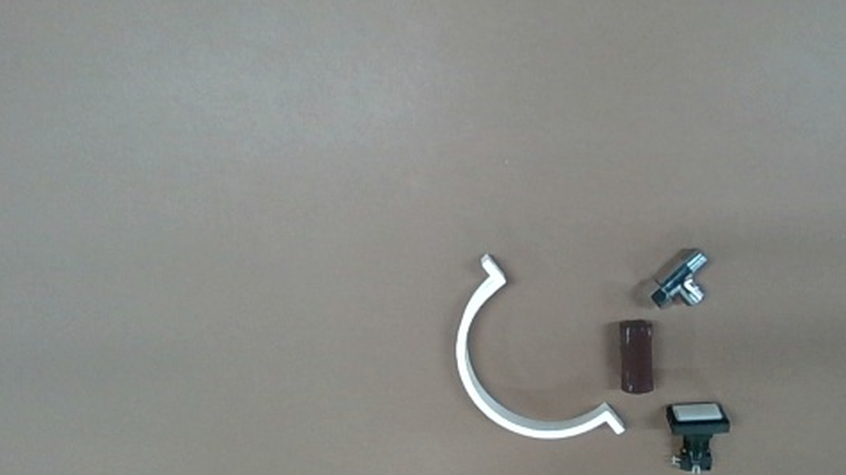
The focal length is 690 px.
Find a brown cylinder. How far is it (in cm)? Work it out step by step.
Pixel: (636, 335)
Opposite edges: (636, 321), (636, 392)
Apparent span = 392 - 321 = 71 px
Actual span ≈ 6.4 cm
Depth = focal length × actual span / apparent span = 690 × 6.4 / 71 = 62.2 cm
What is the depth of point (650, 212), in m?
0.604
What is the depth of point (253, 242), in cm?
61.9
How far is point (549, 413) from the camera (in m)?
0.643
